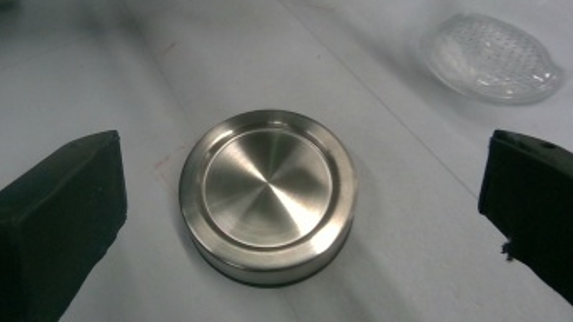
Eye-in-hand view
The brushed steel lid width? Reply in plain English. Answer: I'd estimate 7 cm.
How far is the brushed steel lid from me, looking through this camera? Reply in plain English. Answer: Close to 15 cm.
